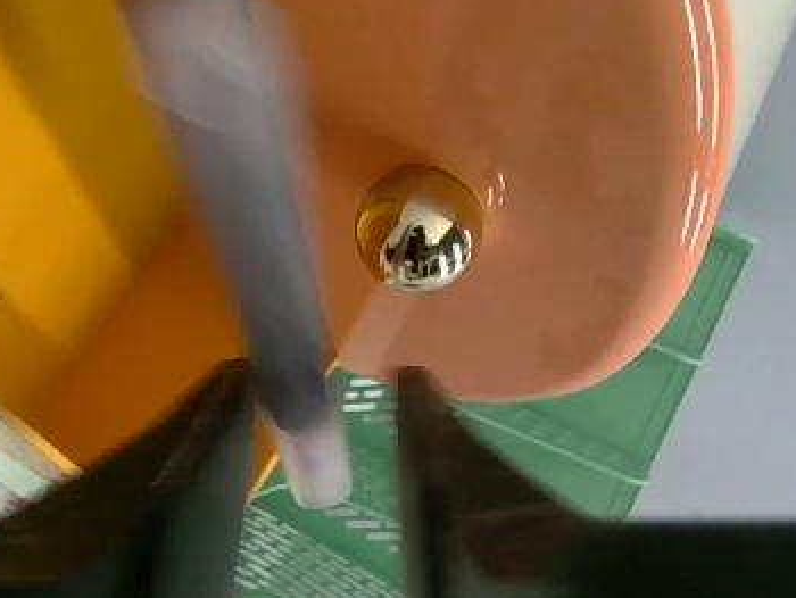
<question>So if I just push forward from here, do I pass within 3 cm of the brass knob at x=419, y=223?</question>
<answer>Yes</answer>
<question>After a 4 cm push forward along its pointing axis, is the end effector still shy of the brass knob at x=419, y=223?</question>
<answer>No</answer>
